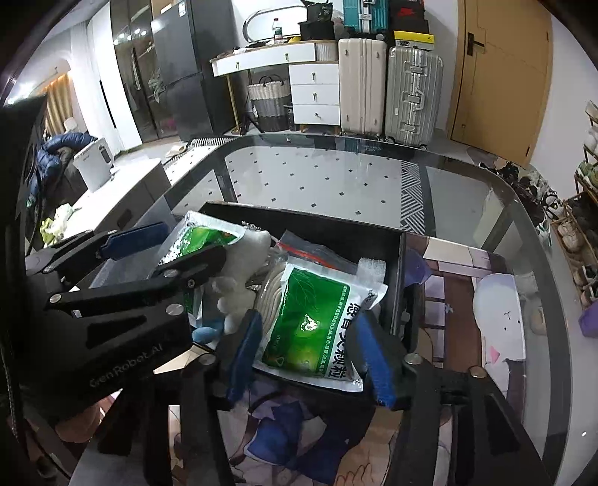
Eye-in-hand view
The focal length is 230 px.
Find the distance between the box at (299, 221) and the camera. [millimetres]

176 mm

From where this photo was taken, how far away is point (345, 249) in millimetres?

184 mm

